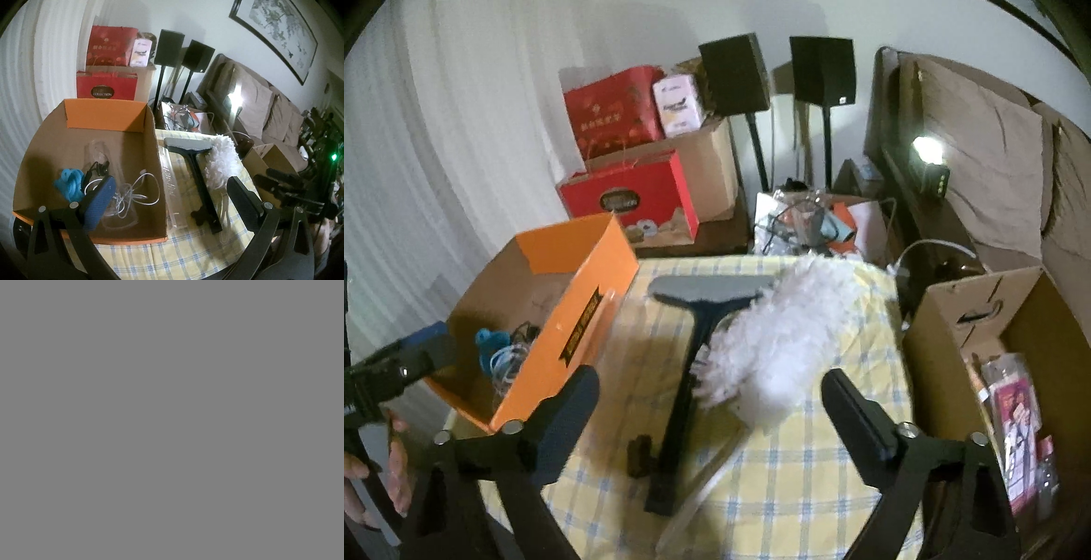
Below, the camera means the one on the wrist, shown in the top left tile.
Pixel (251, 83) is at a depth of 0.892 meters.
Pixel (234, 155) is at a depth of 0.354 meters.
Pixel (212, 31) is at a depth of 0.784 meters.
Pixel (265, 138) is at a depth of 1.132 meters.
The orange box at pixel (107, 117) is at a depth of 0.315 meters.
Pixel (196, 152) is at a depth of 0.363 meters.
